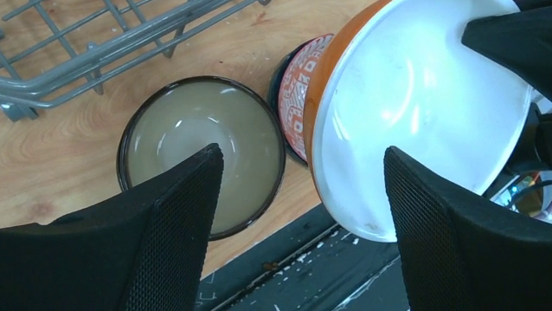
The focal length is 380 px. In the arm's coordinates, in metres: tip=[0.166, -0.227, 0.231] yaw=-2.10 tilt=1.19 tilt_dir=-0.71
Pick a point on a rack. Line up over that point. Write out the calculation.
Rack: pixel (20, 53)
Where the gripper would land: (301, 153)
Gap right in the picture: about -0.159 m
Gap up in the picture: about 0.097 m
Picture right, in the arm's axes = (cos(yaw), sin(yaw)) = (cos(-2.10), sin(-2.10)) = (-0.505, -0.863)
Picture up, in the arm's axes = (-sin(yaw), cos(yaw)) = (0.863, -0.505)
Move = gap right * picture right + gap up * picture up = -0.159 * (-0.505, -0.863) + 0.097 * (0.863, -0.505) = (0.164, 0.088) m
Target = tip + move = (0.166, -0.227) + (0.164, 0.088) = (0.330, -0.139) m
Distance to move = sqrt(0.164^2 + 0.088^2) = 0.186 m
Already lined up (within 0.02 m)? 0.186 >= 0.02, so no
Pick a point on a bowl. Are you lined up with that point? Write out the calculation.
Bowl: pixel (206, 111)
Where the gripper would land: (301, 153)
Gap right in the picture: about -0.015 m
Gap up in the picture: about 0.050 m
Picture right, in the arm's axes = (cos(yaw), sin(yaw)) = (cos(-2.10), sin(-2.10)) = (-0.505, -0.863)
Picture up, in the arm's axes = (-sin(yaw), cos(yaw)) = (0.863, -0.505)
Move = gap right * picture right + gap up * picture up = -0.015 * (-0.505, -0.863) + 0.050 * (0.863, -0.505) = (0.051, -0.012) m
Target = tip + move = (0.166, -0.227) + (0.051, -0.012) = (0.217, -0.239) m
Distance to move = sqrt(0.051^2 + (-0.012)^2) = 0.052 m
Lined up (within 0.02 m)? 0.052 >= 0.02, so no
